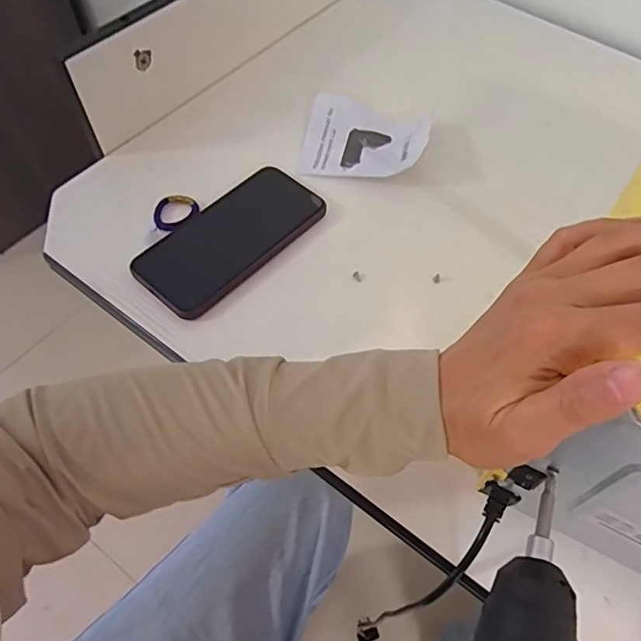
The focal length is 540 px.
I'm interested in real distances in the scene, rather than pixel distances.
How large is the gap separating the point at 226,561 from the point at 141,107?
0.455m

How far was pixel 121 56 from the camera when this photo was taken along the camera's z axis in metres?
0.489

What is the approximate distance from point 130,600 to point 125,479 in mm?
336

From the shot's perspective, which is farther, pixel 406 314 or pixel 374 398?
pixel 406 314

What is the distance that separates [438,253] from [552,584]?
0.290 metres

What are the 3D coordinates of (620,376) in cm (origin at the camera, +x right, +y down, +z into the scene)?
(10.7, 2.0, 18.5)

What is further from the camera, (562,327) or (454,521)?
(454,521)

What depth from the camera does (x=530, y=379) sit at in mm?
215

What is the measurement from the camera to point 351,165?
20.67 inches

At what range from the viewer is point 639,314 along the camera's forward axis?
0.662 ft

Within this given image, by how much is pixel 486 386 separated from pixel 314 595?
0.446 metres

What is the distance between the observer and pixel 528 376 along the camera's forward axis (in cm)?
21.5

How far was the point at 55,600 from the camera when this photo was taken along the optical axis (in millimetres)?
1018

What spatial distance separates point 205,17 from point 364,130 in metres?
0.185

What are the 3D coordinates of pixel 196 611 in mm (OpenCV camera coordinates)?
(-118, 278, 503)

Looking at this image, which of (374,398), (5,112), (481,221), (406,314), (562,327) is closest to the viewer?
(562,327)

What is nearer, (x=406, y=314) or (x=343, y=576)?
(x=406, y=314)

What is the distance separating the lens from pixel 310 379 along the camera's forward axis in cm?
27.5

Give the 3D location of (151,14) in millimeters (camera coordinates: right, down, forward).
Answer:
(-146, -264, 490)

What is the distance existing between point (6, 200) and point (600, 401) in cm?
168.4

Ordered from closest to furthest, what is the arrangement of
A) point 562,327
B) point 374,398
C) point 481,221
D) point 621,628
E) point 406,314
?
point 562,327
point 374,398
point 621,628
point 406,314
point 481,221

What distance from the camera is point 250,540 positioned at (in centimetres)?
55.2

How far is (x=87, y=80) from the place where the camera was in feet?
1.563
